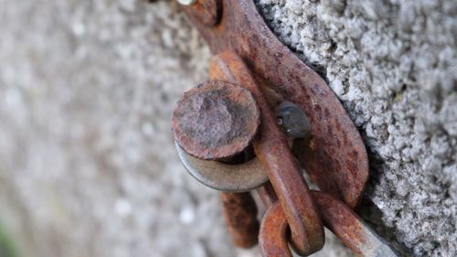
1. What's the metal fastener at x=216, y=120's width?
2.2 cm.
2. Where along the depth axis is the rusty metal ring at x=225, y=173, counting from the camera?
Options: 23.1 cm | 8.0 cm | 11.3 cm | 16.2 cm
23.1 cm
